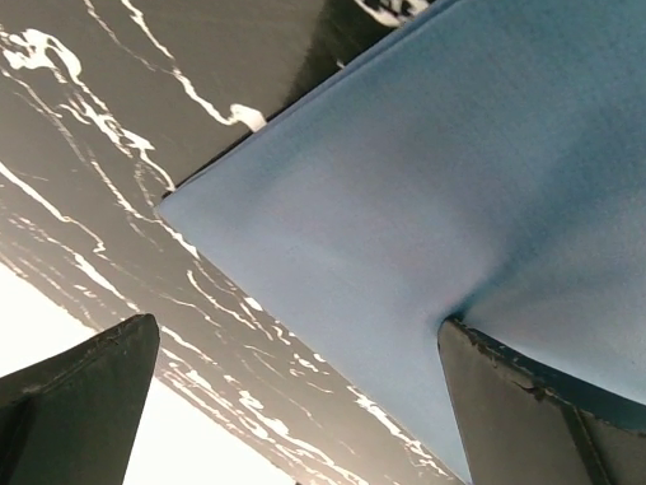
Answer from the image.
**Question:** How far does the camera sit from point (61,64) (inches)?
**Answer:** 5.4 in

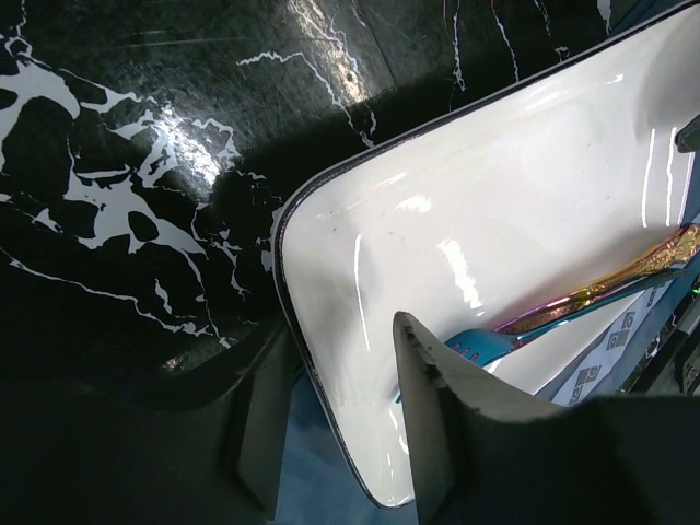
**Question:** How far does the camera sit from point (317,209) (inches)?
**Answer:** 5.3 in

